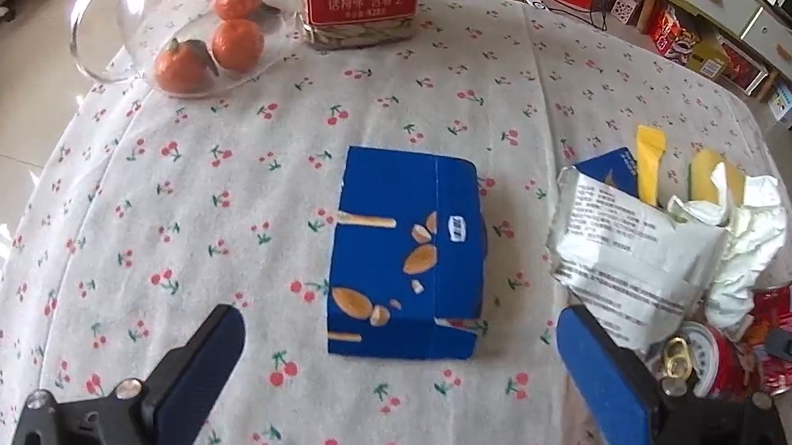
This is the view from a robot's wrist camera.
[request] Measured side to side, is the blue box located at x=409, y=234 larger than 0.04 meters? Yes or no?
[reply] Yes.
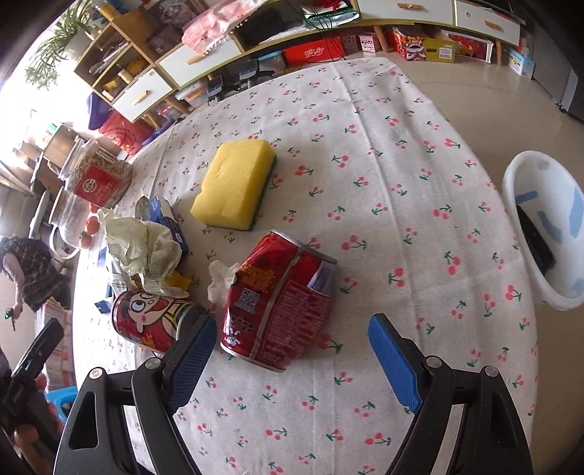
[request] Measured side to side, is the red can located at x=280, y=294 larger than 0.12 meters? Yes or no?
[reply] No.
